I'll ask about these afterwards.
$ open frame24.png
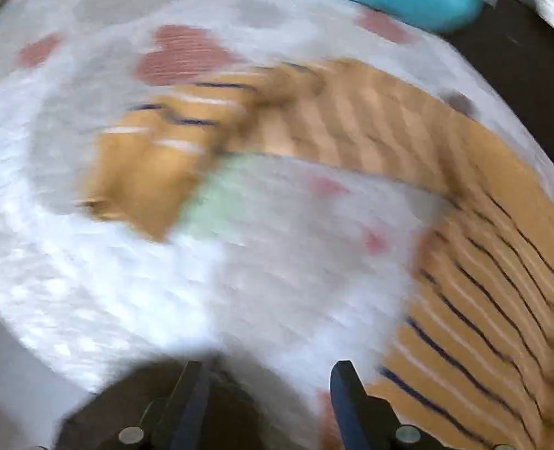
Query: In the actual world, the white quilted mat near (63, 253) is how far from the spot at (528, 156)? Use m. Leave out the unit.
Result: 0.654
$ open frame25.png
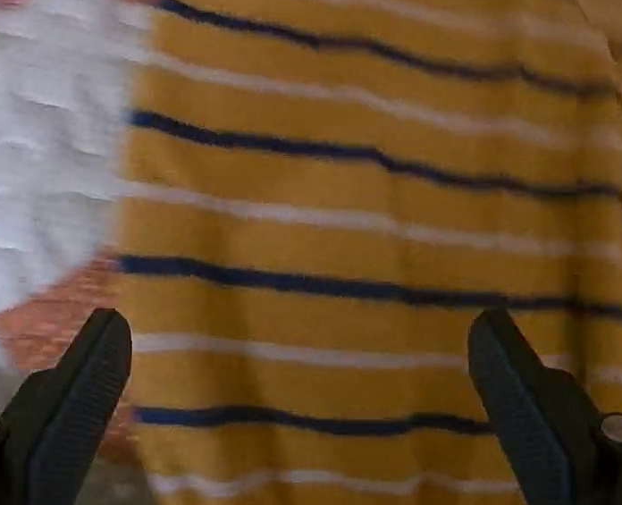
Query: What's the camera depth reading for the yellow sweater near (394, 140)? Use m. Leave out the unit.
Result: 0.167
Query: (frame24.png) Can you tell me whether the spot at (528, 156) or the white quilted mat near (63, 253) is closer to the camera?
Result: white quilted mat near (63, 253)
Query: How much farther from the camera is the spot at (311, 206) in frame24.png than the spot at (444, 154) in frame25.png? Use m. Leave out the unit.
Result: 0.088
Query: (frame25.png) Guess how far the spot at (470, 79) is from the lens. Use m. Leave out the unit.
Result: 0.173
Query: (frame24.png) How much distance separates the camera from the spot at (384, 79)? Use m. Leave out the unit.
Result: 0.334
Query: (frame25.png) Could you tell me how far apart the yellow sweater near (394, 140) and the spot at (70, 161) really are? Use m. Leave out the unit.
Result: 0.100
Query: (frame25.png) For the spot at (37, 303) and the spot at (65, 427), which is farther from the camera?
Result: spot at (37, 303)
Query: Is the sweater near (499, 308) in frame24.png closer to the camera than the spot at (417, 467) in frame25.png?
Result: No
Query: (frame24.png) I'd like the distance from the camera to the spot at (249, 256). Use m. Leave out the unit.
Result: 0.225
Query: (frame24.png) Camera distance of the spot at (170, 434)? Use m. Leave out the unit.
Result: 0.068
